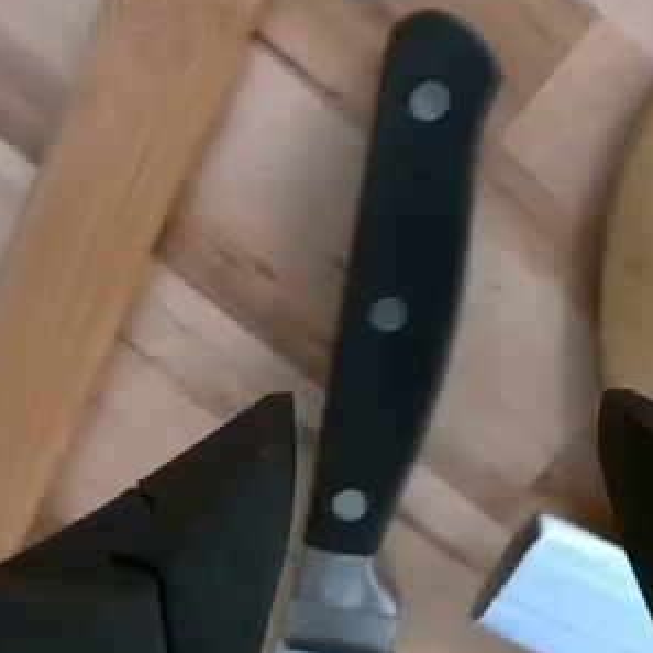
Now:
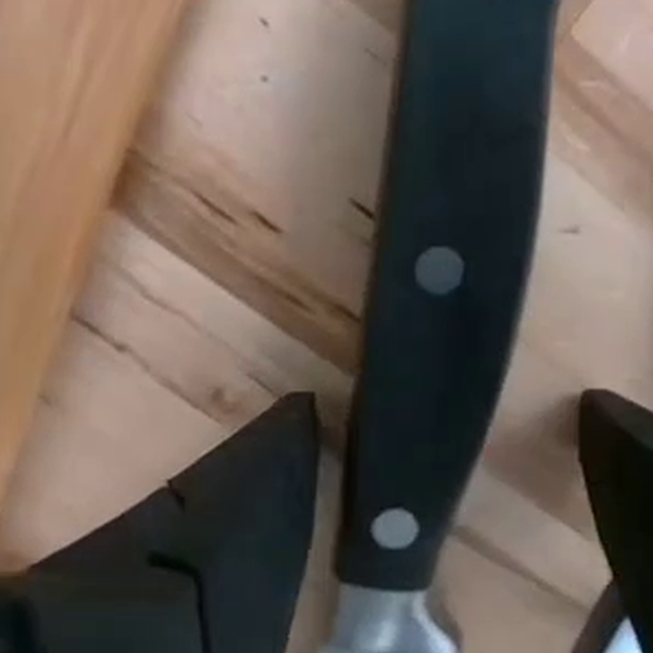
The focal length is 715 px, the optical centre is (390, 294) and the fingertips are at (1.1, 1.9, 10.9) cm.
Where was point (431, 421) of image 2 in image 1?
[376, 423]
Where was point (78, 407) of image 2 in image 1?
[113, 405]
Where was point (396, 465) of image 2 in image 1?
[353, 456]
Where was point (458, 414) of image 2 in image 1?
[399, 422]
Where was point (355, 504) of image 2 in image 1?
[321, 485]
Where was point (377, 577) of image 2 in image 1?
[335, 543]
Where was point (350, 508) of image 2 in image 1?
[318, 488]
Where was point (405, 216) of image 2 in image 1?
[365, 273]
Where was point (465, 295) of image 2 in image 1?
[407, 334]
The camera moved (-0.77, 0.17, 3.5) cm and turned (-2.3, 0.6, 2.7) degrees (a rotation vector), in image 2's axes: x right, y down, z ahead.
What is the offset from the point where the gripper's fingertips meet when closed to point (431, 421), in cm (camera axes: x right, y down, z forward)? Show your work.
Match in image 1: (376, 423)
Lens distortion: small
Corrected for the turn = (376, 423) rotated by (2.3, -0.6, -2.7) degrees = (374, 394)
Disparity in x = 374 - 431 = -57 px
Pixels from centre = 374 - 390 = -16 px
Depth = (focal length * move right - pixels from centre * move ahead) / disparity = (715 * (-0.77) - (-16) * 3.5) / (-57) = (-550.55 - (-56)) / (-57) = -494.55 / (-57) = 8.7 cm
Right of the camera = (x - centre x) * depth / focal length = (431 - 390) * 8.7 / 715 = 0.5 cm
Down from the camera = (y - centre y) * depth / focal length = (421 - 294) * 8.7 / 715 = 1.5 cm
Offset = (right, down, depth) - fingertips = (0.5, 1.5, 8.7) - (1.1, 1.9, 10.9) = (-0.6, -0.4, -2.2) cm
Between the fingers? maybe
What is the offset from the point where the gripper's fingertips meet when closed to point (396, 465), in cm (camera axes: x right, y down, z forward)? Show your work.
Match in image 1: (353, 456)
Lens distortion: small
Corrected for the turn = (353, 456) rotated by (2.3, -0.6, -2.7) degrees = (353, 428)
Disparity in x = 353 - 396 = -43 px
Pixels from centre = 353 - 390 = -37 px
Depth = (focal length * move right - pixels from centre * move ahead) / disparity = (715 * (-0.77) - (-37) * 3.5) / (-43) = (-550.55 - (-129.5)) / (-43) = -421.05 / (-43) = 9.8 cm
Right of the camera = (x - centre x) * depth / focal length = (396 - 390) * 9.8 / 715 = 0.1 cm
Down from the camera = (y - centre y) * depth / focal length = (465 - 294) * 9.8 / 715 = 2.3 cm
Offset = (right, down, depth) - fingertips = (0.1, 2.3, 9.8) - (1.1, 1.9, 10.9) = (-1.0, 0.4, -1.1) cm
Between the fingers? yes
